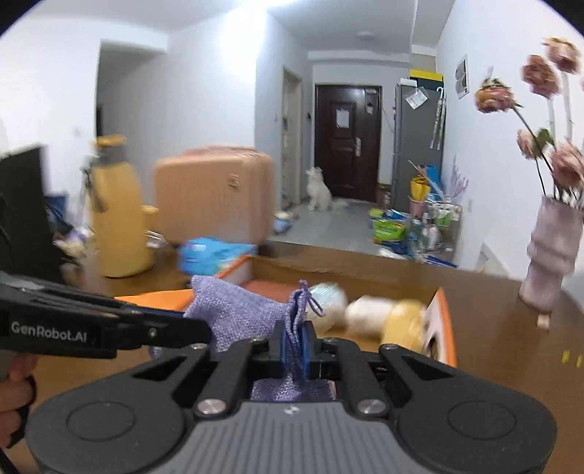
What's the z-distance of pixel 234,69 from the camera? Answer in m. 2.283 metres
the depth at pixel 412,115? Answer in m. 2.361 metres
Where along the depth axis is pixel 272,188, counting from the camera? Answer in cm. 63.2 centimetres
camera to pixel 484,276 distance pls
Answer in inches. 21.3 inches
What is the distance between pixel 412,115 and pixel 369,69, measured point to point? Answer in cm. 201.4 centimetres
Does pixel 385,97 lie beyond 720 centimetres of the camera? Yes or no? no
